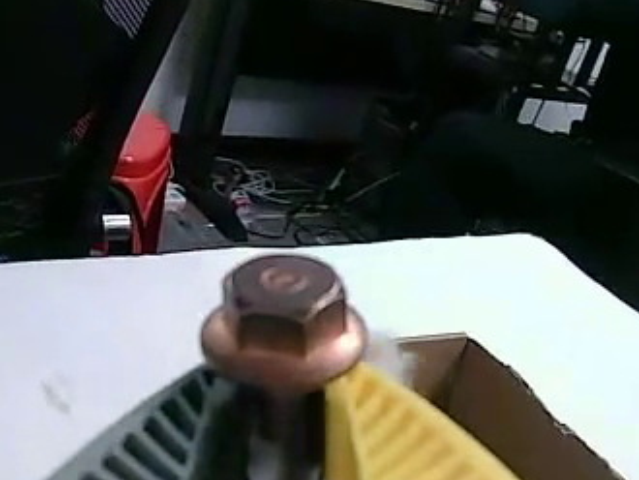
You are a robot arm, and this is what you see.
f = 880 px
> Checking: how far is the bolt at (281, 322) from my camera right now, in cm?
10.8cm
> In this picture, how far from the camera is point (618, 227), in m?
1.485m
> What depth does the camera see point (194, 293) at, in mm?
490mm
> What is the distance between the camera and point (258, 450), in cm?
12.1cm
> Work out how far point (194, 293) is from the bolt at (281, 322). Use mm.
389mm
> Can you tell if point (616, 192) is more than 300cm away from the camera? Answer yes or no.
no
